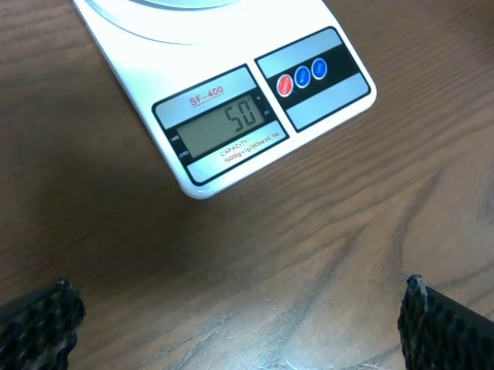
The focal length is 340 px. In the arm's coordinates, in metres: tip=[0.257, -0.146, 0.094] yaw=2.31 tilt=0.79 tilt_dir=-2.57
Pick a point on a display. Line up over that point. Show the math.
Display: at (237, 117)
Going straight down, the gripper lands at: (212, 299)
Error right in the picture ≈ 0.010 m
Error up in the picture ≈ 0.106 m
Picture right, in the arm's axes = (cos(yaw), sin(yaw)) = (cos(2.31), sin(2.31)) = (-0.674, 0.739)
Picture up, in the arm's axes = (-sin(yaw), cos(yaw)) = (-0.739, -0.674)
Move = error right × picture right + error up × picture up = 0.010 × (-0.674, 0.739) + 0.106 × (-0.739, -0.674) = (-0.085, -0.064) m
Goal = tip + move = (0.257, -0.146) + (-0.085, -0.064) = (0.172, -0.210) m
Distance to move = √((-0.085)² + (-0.064)²) = 0.106 m
Already lined up (within 0.02 m)? 0.106 ≥ 0.02, so no
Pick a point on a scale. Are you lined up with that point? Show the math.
Scale: at (242, 73)
Going straight down, the gripper lands at: (212, 299)
Error right in the picture ≈ 0.012 m
Error up in the picture ≈ 0.135 m
Picture right, in the arm's axes = (cos(yaw), sin(yaw)) = (cos(2.31), sin(2.31)) = (-0.674, 0.739)
Picture up, in the arm's axes = (-sin(yaw), cos(yaw)) = (-0.739, -0.674)
Move = error right × picture right + error up × picture up = 0.012 × (-0.674, 0.739) + 0.135 × (-0.739, -0.674) = (-0.108, -0.082) m
Goal = tip + move = (0.257, -0.146) + (-0.108, -0.082) = (0.149, -0.228) m
Distance to move = √((-0.108)² + (-0.082)²) = 0.136 m
Lined up (within 0.02 m)? 0.136 ≥ 0.02, so no
